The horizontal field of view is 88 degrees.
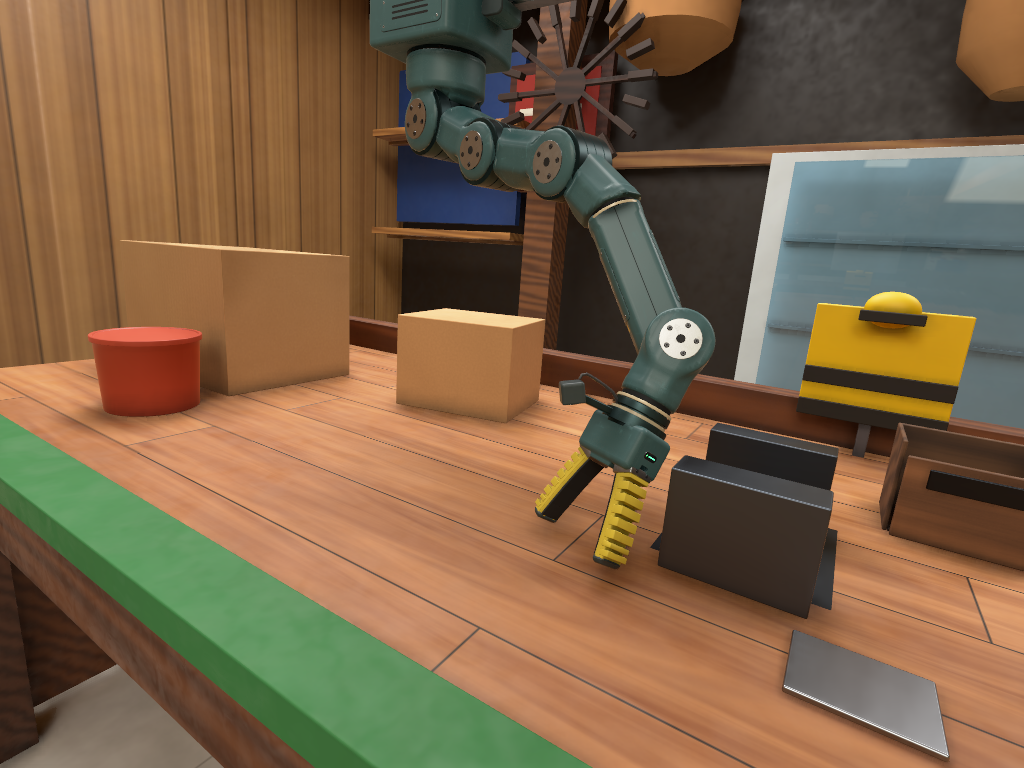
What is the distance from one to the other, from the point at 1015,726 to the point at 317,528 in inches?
24.18

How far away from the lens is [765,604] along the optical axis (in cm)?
50.4

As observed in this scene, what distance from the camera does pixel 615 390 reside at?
122.7 centimetres

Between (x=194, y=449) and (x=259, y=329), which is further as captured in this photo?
(x=259, y=329)

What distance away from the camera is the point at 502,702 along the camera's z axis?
372 mm

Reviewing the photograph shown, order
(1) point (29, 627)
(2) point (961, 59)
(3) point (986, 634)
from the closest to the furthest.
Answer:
(3) point (986, 634), (1) point (29, 627), (2) point (961, 59)

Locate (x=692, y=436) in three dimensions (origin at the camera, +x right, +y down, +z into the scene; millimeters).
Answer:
(339, 99, 1002)

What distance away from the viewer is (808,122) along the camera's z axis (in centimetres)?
250.2

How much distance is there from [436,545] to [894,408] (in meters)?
0.820

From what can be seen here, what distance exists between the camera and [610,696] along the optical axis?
0.384 metres

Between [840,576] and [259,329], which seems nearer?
[840,576]

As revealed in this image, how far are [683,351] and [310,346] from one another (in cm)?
89.4

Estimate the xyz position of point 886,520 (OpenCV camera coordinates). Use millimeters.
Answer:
(472, 172, 672)

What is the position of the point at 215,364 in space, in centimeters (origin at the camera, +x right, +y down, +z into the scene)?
(-58.3, -3.8, 104.9)

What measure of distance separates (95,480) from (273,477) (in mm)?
185

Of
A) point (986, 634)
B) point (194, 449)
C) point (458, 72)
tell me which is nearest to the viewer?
point (986, 634)

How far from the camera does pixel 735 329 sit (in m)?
2.816

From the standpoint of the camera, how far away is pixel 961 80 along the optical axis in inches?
86.55

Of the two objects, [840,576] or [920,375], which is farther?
[920,375]

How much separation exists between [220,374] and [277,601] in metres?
0.772

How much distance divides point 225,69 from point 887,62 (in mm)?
3116

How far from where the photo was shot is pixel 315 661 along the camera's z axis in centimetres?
35.1

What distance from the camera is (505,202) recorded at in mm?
3303
